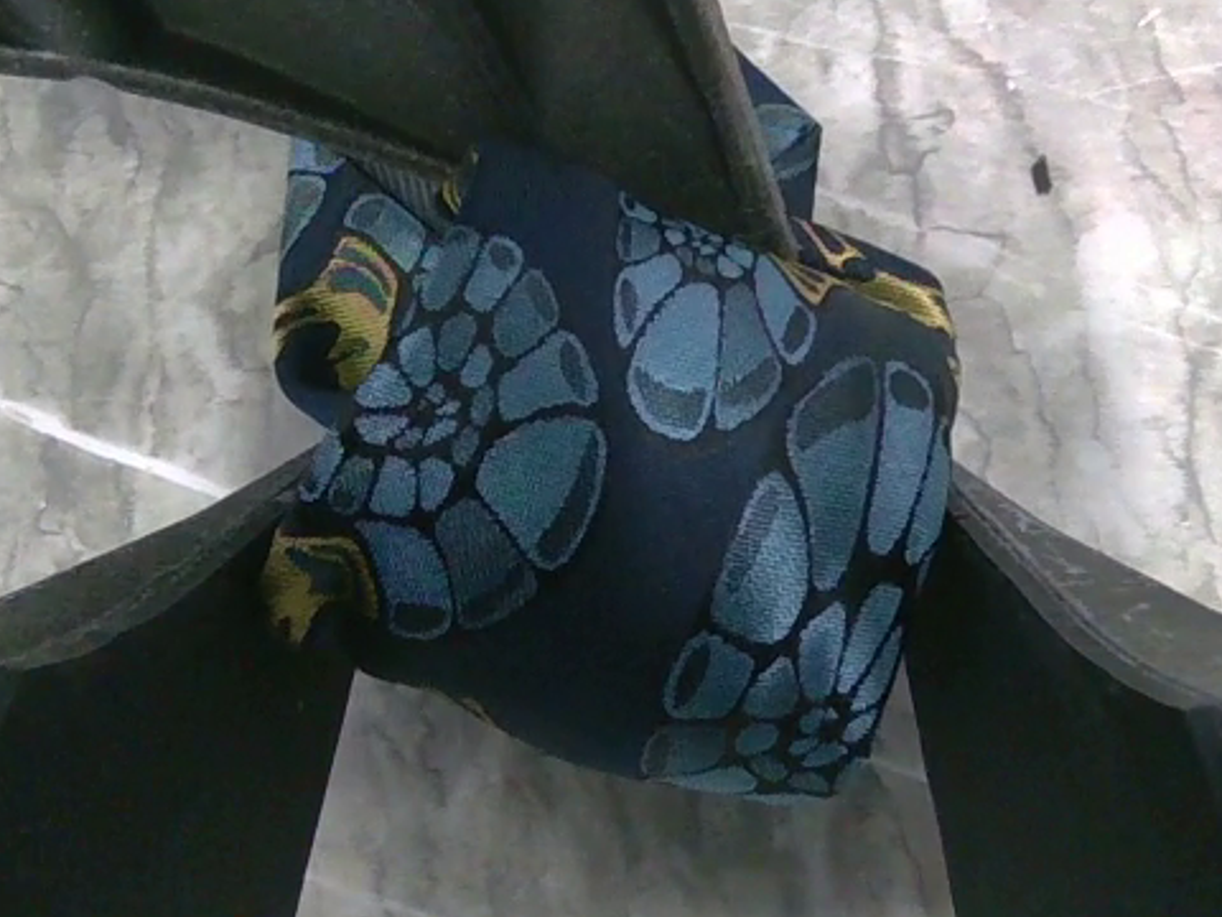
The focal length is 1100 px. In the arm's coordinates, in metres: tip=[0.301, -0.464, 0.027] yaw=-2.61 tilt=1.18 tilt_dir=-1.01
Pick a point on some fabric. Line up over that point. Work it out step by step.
Fabric: at (612, 528)
Spot straight below the gripper: (634, 459)
Gap right in the picture ≈ 0.003 m
Gap up in the picture ≈ -0.015 m
Picture right, in the arm's axes = (cos(yaw), sin(yaw)) = (cos(-2.61), sin(-2.61)) = (-0.862, -0.507)
Picture up, in the arm's axes = (-sin(yaw), cos(yaw)) = (0.507, -0.862)
Move = gap right × picture right + gap up × picture up = 0.003 × (-0.862, -0.507) + (-0.015) × (0.507, -0.862) = (-0.010, 0.011) m
Target = tip + move = (0.301, -0.464) + (-0.010, 0.011) = (0.291, -0.453) m
Length of the move = √((-0.010)² + 0.011²) = 0.015 m
Lined up already (within 0.02 m)? 0.015 < 0.02, so yes
